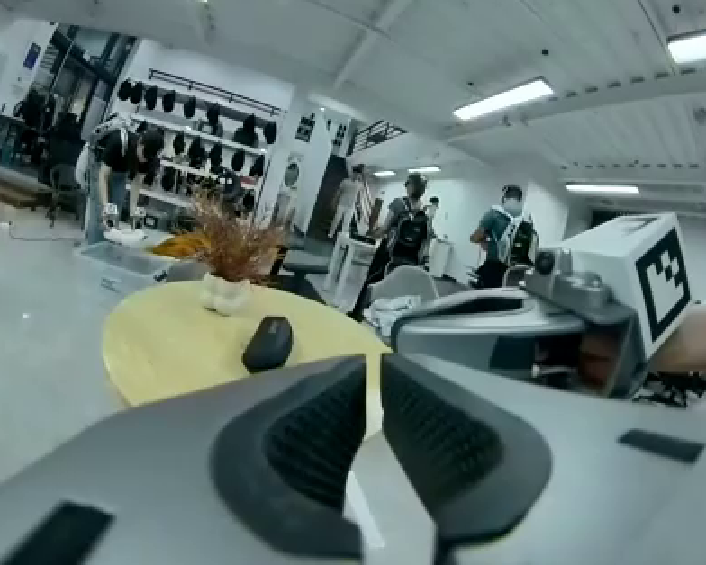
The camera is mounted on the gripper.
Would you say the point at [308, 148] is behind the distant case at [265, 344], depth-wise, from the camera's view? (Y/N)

Y.

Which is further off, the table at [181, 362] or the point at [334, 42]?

Farther: the point at [334, 42]

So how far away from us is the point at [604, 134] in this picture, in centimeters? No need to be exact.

The point at [604, 134] sits about 210 cm away.

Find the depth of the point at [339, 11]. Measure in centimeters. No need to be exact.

Somewhere near 164 cm.

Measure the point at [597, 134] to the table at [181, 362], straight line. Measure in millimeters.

I'd say 4057 mm.

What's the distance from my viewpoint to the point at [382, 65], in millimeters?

Looks like 2438 mm.

